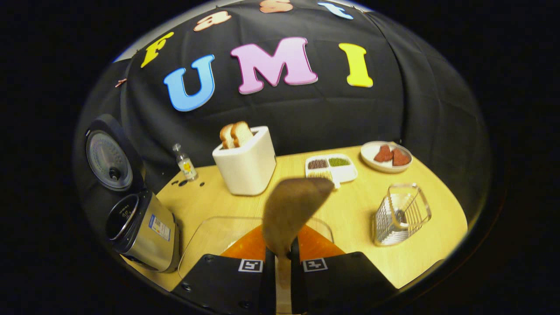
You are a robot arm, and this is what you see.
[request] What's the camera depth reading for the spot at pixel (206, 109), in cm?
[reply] approximately 57.1 centimeters
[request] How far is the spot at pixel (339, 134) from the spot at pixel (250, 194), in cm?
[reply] approximately 52.7 centimeters
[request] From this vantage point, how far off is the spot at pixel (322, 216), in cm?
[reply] approximately 28.6 centimeters
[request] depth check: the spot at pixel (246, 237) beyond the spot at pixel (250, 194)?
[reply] no
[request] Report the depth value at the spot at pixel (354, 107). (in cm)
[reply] approximately 58.1 centimeters
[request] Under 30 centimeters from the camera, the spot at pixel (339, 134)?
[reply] no
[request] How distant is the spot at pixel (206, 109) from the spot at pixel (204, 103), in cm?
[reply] approximately 3.5 centimeters
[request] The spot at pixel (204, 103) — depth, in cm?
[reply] approximately 55.6 centimeters
